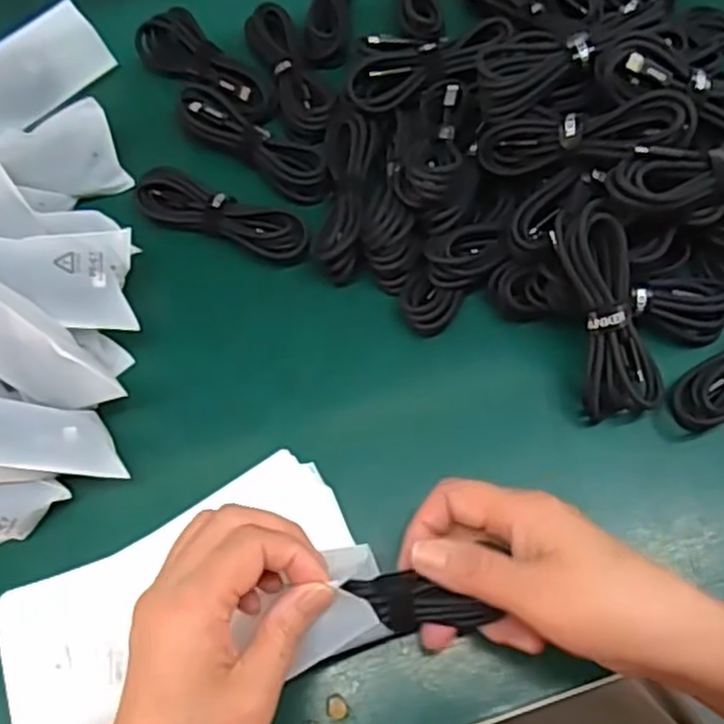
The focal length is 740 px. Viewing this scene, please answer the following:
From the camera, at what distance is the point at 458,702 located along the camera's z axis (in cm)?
35.5

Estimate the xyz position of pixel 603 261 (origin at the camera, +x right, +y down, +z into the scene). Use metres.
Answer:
(0.124, -0.051, 0.385)

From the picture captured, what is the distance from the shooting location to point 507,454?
0.415 metres

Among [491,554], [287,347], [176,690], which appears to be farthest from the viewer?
[287,347]

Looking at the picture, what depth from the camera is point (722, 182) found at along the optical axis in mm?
371

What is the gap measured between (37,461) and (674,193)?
345 millimetres

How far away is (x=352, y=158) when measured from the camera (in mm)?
452

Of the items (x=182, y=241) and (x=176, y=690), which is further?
(x=182, y=241)

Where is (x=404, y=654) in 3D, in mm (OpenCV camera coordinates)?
(21, 148, 364)

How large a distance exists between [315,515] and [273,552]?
0.082 meters

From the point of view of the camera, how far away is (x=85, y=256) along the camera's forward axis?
15.66 inches

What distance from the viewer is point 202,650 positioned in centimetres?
27.4

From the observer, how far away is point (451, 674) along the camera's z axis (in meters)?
0.360

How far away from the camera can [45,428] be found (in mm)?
383

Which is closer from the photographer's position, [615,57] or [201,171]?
[615,57]

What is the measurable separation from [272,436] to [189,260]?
12.5 centimetres

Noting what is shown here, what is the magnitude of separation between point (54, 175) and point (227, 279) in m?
0.130

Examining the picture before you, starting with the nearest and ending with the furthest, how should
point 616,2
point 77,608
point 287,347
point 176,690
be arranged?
point 176,690, point 77,608, point 287,347, point 616,2

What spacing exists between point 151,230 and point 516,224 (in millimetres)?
221

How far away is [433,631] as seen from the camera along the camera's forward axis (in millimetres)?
334

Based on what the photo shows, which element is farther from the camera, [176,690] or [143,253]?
[143,253]

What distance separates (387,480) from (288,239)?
155 mm

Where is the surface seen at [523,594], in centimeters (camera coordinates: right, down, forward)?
(6.6, 9.5, 29.5)
